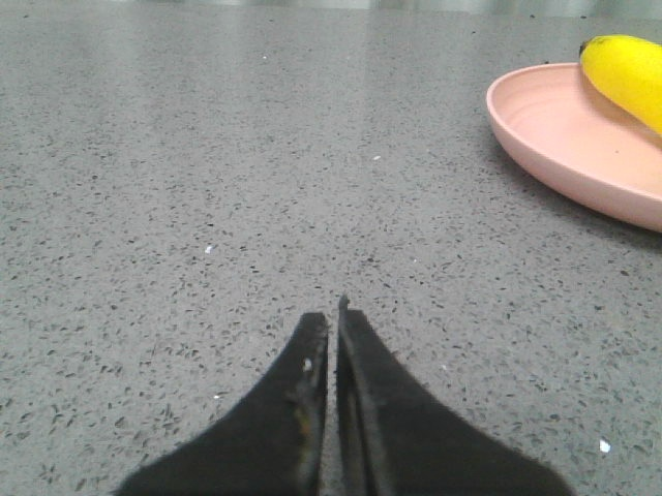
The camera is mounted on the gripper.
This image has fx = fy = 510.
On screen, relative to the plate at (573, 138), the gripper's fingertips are lower.
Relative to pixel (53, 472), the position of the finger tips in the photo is higher.
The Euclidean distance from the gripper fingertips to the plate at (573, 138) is 0.258m.
